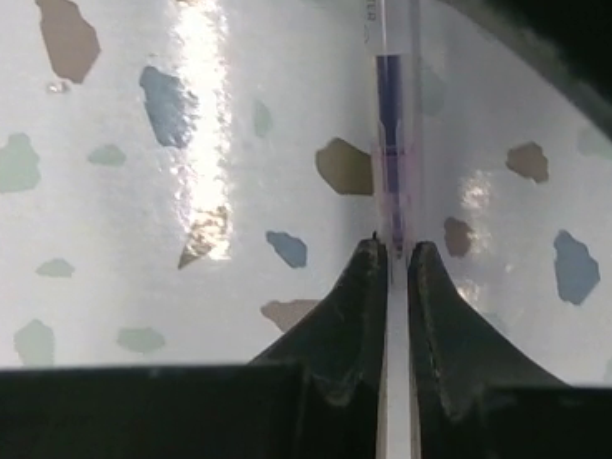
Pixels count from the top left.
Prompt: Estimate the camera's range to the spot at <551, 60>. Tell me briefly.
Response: Estimated at 1.6 inches.

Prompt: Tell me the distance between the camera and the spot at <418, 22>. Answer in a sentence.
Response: I'd estimate 5.5 inches.

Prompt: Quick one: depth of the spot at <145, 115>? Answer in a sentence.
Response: The depth is 6.0 inches.

